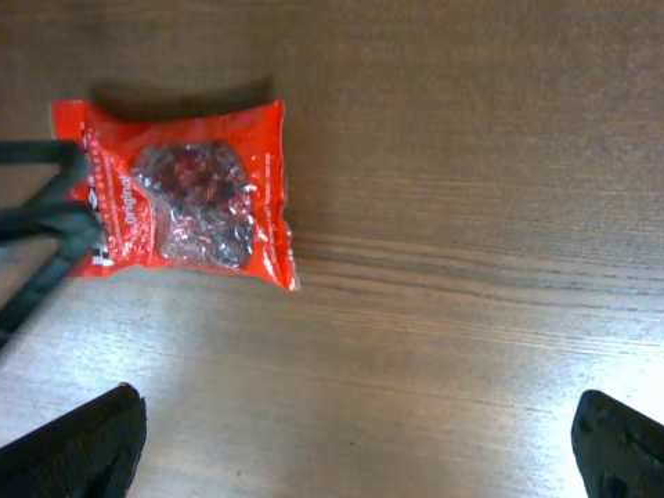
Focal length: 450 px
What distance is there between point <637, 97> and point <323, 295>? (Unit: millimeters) 210
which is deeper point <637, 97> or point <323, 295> point <323, 295>
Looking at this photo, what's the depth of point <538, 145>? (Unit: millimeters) 238
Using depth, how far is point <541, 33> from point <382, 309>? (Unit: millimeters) 180
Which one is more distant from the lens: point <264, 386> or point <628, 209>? point <264, 386>
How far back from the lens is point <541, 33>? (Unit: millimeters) 225
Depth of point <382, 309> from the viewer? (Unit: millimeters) 288
